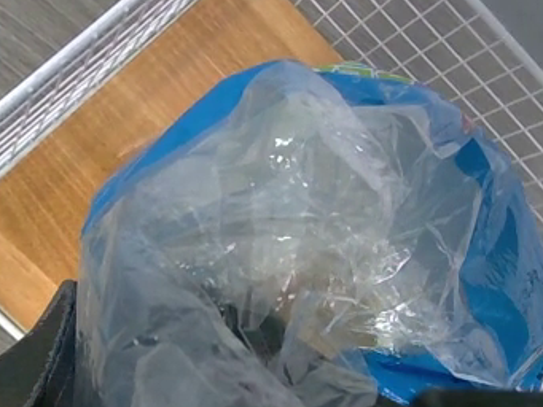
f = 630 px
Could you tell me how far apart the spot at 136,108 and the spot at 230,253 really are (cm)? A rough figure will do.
17 cm.
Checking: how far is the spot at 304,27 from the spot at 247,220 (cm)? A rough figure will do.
22 cm.
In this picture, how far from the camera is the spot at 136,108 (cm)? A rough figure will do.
26 cm.
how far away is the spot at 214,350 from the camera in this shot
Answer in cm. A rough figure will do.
8 cm.
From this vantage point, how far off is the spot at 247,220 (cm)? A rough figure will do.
10 cm.
